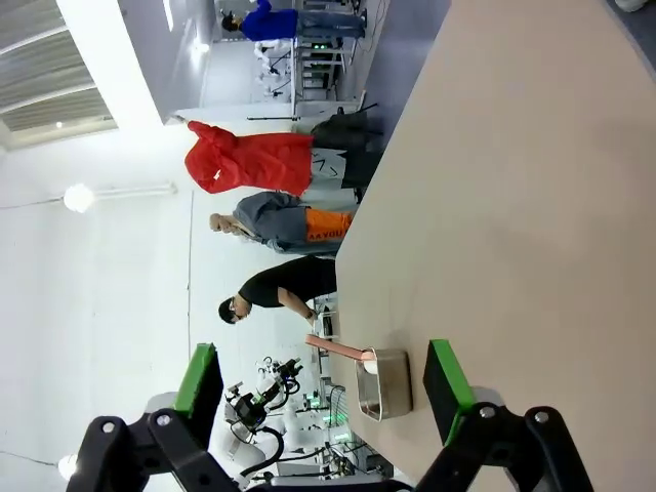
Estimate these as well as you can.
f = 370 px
If I'm looking through this camera, how far away is the spot at (112, 351)?
(1) 1331 centimetres
(2) 2360 centimetres
(3) 751 centimetres
(4) 424 centimetres
4

Who is nearer to the camera, the spot at (239, 47) or the spot at (280, 199)?
(1) the spot at (280, 199)
(2) the spot at (239, 47)
1

From this vantage point, how far off is the spot at (524, 331)?
(1) 46 centimetres
(2) 29 centimetres
2

Depth estimate for the spot at (411, 454), please.
(1) 117 centimetres
(2) 56 centimetres
2

Range to the spot at (338, 140)?
(1) 331 centimetres
(2) 169 centimetres
1

